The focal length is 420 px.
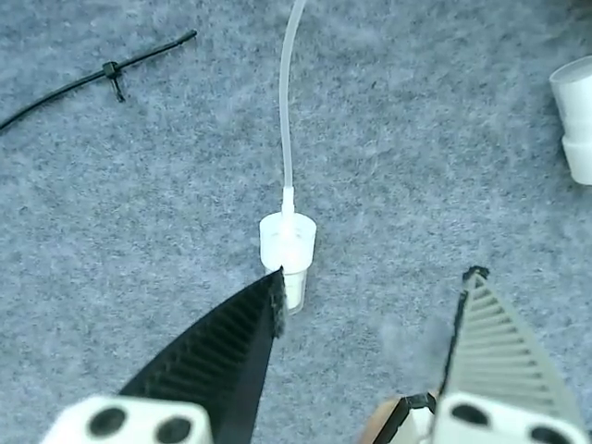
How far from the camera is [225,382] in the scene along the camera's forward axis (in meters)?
0.089

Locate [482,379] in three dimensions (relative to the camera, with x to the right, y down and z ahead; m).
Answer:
(0.037, 0.031, 0.082)

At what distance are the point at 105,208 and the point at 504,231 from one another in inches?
6.72

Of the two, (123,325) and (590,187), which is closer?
(590,187)

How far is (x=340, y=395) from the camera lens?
22.8cm

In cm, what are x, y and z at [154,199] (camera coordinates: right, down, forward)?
(-6.0, -1.0, 17.6)

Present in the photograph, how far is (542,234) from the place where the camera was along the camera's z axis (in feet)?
0.590

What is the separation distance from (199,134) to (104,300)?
9.8cm

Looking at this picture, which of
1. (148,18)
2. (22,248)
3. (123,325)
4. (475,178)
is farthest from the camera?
(123,325)

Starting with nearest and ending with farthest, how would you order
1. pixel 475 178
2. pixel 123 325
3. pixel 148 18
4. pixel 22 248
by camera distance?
pixel 148 18, pixel 475 178, pixel 22 248, pixel 123 325

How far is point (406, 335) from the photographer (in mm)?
208

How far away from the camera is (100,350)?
21.7 cm

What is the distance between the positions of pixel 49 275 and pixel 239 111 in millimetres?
121

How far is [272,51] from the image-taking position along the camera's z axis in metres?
0.148

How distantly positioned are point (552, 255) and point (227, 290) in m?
0.147

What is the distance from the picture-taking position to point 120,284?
197 millimetres

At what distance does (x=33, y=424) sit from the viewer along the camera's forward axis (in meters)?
0.247

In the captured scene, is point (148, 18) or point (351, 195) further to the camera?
point (351, 195)

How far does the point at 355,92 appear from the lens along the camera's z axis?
6.06 inches

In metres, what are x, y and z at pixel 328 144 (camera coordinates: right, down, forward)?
(0.013, -0.030, 0.163)

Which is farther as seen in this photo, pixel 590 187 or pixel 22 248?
pixel 22 248

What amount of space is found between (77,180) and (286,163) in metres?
0.087

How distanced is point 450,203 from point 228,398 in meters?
0.126
